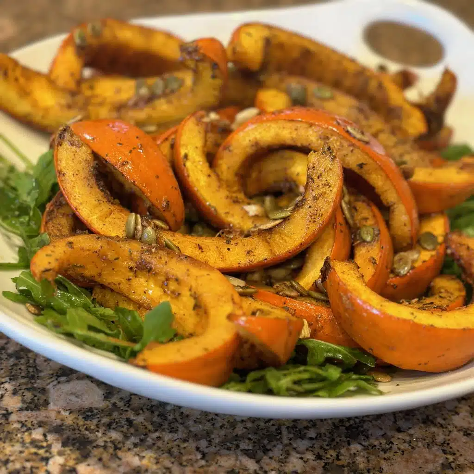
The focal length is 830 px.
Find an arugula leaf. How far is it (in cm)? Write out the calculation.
Location: (334, 353)
Opposite edges: (297, 342), (374, 360)
Size in the image = √((374 − 297)² + (360 − 342)²) = 79 px
Physical size ≈ 3.8 cm
Distance from the camera = focal length × physical size / size in the image = 830 × 3.8 / 79 = 39.9 cm
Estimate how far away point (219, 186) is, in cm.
44.1
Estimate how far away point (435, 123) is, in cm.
56.8
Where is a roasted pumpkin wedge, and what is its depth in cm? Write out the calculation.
Location: (154, 289)
Opposite edges: (63, 239), (235, 350)
Size in the image = √((235 − 63)² + (350 − 239)²) = 205 px
Physical size ≈ 9.4 cm
Distance from the camera = focal length × physical size / size in the image = 830 × 9.4 / 205 = 38.1 cm
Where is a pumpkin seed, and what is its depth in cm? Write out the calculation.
Location: (347, 213)
Opposite edges: (342, 199), (352, 227)
Size in the image = √((352 − 342)² + (227 − 199)²) = 30 px
Physical size ≈ 1.6 cm
Distance from the camera = focal length × physical size / size in the image = 830 × 1.6 / 30 = 44.3 cm
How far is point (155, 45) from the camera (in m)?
0.55
